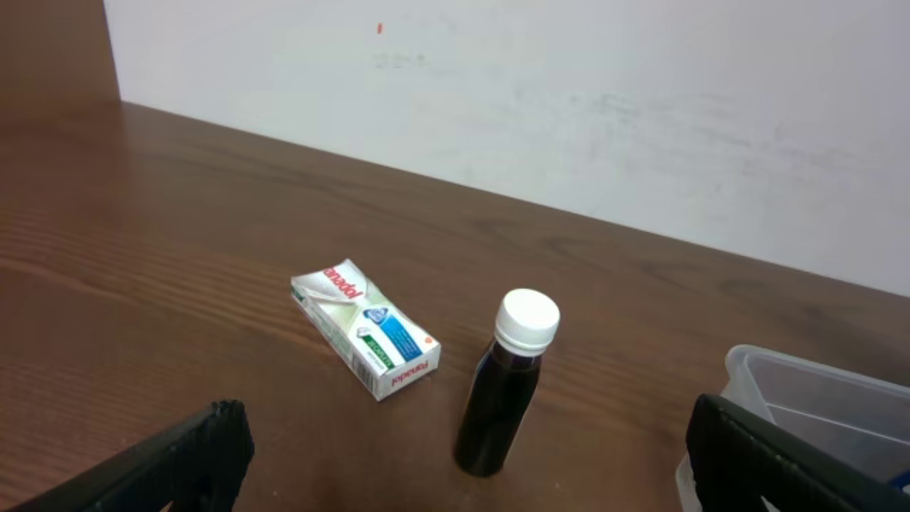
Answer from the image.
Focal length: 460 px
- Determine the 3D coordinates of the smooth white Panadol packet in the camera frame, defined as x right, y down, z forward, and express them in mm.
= (-45, 58, 295)
